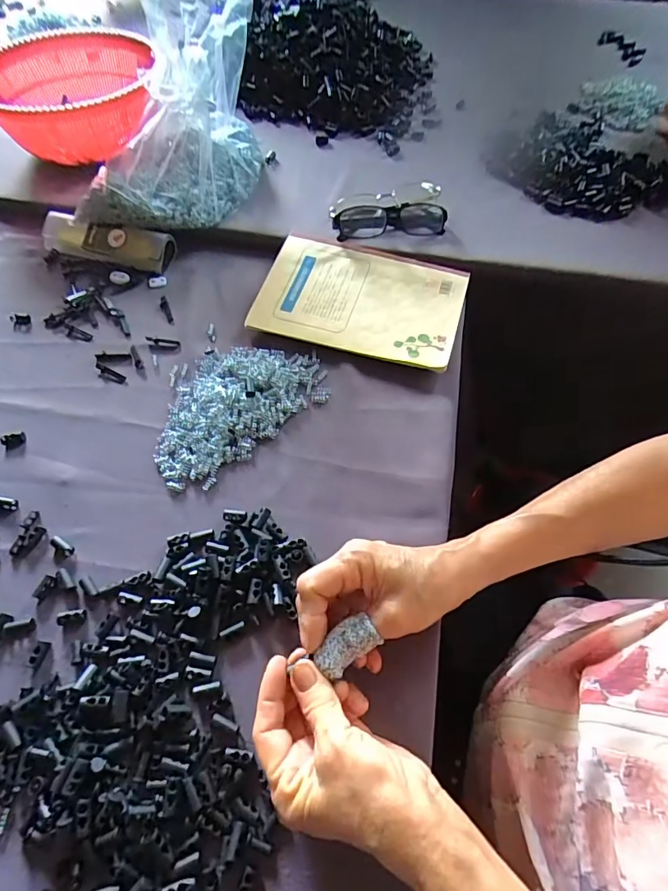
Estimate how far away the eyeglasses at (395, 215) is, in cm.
52.7
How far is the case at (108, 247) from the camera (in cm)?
53.2
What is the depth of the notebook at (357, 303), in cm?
48.0
